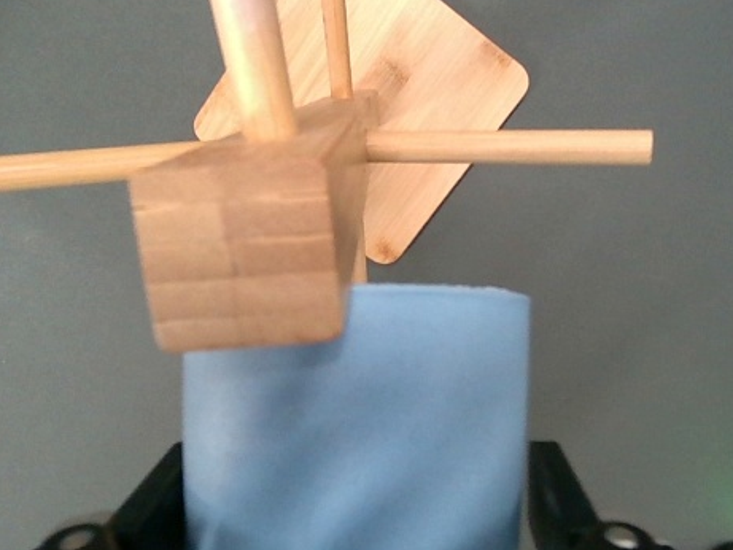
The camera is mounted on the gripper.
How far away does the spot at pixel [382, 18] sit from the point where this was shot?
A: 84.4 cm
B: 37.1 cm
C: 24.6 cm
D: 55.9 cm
B: 37.1 cm
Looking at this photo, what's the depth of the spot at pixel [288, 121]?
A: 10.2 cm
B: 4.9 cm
A: 10.2 cm
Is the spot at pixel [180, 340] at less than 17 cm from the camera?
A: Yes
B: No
A: Yes
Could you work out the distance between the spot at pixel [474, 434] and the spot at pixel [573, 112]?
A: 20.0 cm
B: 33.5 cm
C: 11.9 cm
B: 33.5 cm
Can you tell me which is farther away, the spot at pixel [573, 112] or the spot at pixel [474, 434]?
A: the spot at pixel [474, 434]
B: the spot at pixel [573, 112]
B: the spot at pixel [573, 112]
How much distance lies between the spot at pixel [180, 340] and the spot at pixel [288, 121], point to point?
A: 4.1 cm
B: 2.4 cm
A: 4.1 cm
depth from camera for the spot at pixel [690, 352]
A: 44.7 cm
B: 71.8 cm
A: 44.7 cm
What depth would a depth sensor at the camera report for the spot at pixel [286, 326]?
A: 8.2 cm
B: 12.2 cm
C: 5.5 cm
A: 8.2 cm
